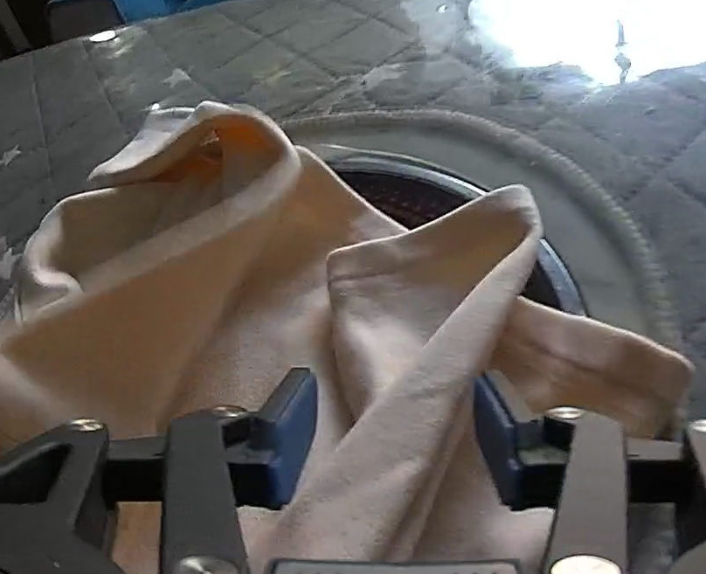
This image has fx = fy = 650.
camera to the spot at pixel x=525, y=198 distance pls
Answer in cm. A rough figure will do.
22 centimeters
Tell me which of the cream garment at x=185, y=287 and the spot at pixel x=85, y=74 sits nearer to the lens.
the cream garment at x=185, y=287
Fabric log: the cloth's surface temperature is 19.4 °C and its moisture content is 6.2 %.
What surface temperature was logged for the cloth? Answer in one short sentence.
The cloth's logged surface temperature is 19.4 °C.
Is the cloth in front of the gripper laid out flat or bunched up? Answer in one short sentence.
The cloth is bunched up in loose folds.
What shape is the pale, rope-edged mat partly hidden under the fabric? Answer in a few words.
Round
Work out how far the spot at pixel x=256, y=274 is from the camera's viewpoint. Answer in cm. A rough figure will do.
25 centimeters
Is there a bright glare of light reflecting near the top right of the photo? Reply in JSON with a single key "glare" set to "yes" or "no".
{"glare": "yes"}
